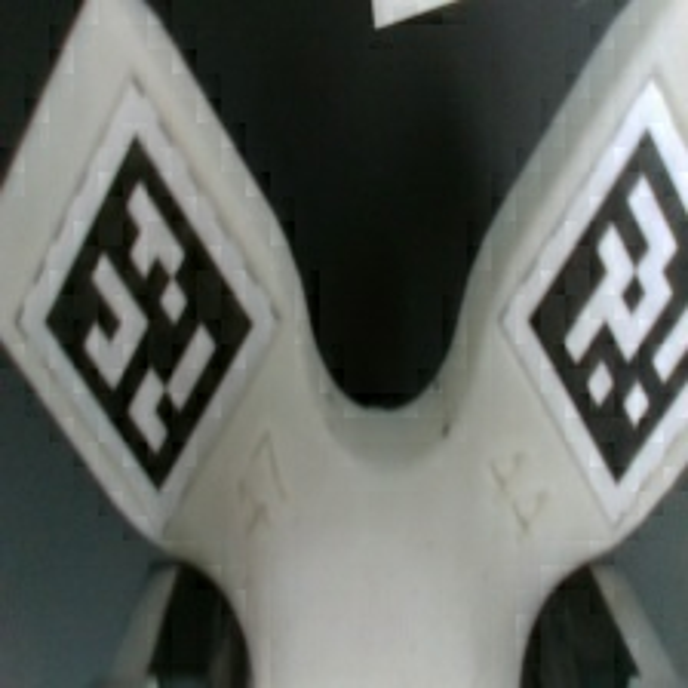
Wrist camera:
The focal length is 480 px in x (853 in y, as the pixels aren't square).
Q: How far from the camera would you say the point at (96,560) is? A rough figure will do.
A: about 0.12 metres
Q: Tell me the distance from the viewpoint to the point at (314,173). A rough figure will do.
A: about 0.10 metres
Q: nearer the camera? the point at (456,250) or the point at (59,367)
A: the point at (59,367)
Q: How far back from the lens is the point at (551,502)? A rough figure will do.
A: about 0.07 metres
